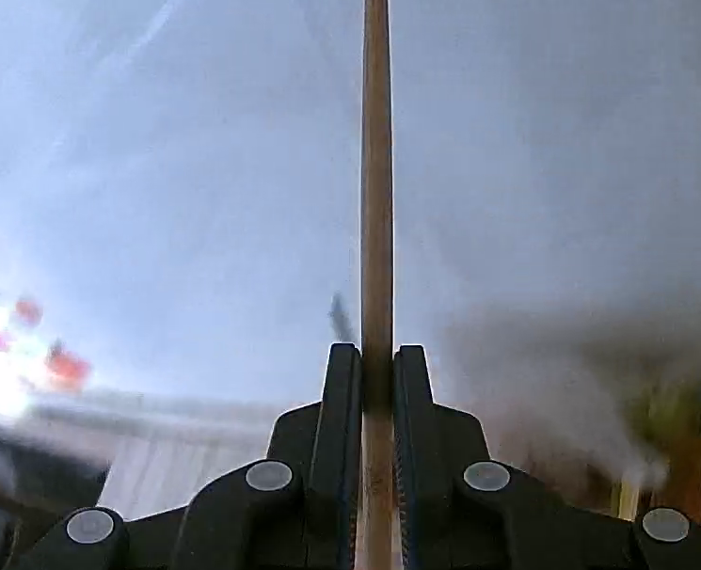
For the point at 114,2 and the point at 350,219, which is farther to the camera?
the point at 350,219

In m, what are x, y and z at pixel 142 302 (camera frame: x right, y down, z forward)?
(-0.177, 0.018, 0.477)

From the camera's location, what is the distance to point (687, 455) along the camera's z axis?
0.300 meters

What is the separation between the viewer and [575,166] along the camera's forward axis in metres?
0.277

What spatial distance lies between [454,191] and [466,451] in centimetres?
23.5

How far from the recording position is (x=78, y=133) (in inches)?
13.61

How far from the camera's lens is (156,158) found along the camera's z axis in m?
0.346

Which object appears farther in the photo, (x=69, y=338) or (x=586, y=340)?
(x=69, y=338)

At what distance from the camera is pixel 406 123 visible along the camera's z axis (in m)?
0.285

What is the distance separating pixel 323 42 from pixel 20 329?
0.531 metres

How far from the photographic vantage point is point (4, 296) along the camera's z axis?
0.550m

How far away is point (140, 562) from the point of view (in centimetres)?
6.8

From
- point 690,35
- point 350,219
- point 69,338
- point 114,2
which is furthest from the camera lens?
point 69,338

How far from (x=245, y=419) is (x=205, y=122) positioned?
0.359m

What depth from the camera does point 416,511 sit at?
0.077m

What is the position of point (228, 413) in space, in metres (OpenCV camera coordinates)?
(-0.129, 0.137, 0.598)

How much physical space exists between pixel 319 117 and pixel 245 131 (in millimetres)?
47

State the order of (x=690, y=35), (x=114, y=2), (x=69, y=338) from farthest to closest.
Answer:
1. (x=69, y=338)
2. (x=114, y=2)
3. (x=690, y=35)

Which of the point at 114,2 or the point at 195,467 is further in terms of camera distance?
the point at 195,467

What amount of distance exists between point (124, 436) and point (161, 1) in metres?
0.528

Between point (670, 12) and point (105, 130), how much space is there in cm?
32.3

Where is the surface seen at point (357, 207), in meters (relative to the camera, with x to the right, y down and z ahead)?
(0.004, -0.045, 0.337)

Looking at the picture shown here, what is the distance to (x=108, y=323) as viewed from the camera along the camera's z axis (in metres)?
0.523
